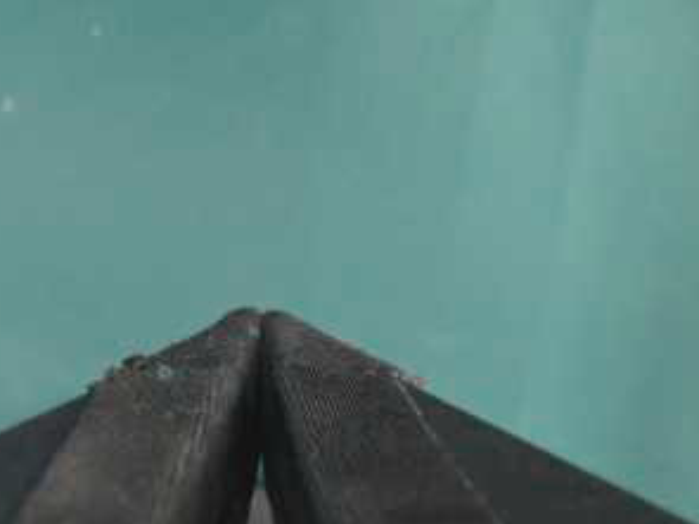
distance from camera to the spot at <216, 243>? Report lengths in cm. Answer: Its depth is about 35.4 cm.
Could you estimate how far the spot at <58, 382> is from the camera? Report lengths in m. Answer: Estimated at 0.348 m.
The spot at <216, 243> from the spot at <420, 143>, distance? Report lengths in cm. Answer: Just about 5.4 cm.
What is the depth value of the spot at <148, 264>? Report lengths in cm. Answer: Roughly 35.1 cm from the viewpoint.
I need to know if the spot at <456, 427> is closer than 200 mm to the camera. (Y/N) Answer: Y
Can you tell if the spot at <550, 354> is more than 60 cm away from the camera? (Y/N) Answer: N
